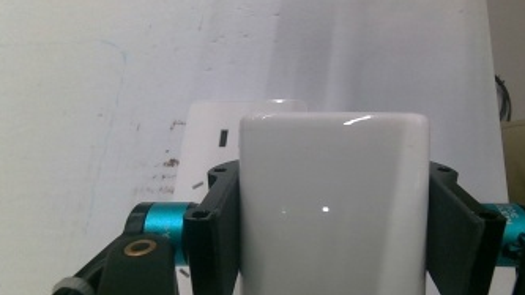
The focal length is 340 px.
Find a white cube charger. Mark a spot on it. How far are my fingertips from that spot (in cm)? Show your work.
Where the fingertips would meet: pixel (327, 205), depth ~ 11.4 cm
White cube charger: pixel (333, 166), depth ~ 7.4 cm
Ahead = object depth - fingertip depth = 7.4 - 11.4 = -4.0 cm
Right of the fingertips ~ -0.2 cm
Down from the fingertips ~ -1.1 cm
Total distance = sqrt(ahead**2 + right**2 + down**2) = sqrt((-4.0)**2 + (-0.2)**2 + (-1.1)**2) = 4.2 cm
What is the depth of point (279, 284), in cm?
7.7
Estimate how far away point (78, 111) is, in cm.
29.0
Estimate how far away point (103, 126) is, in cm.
28.2
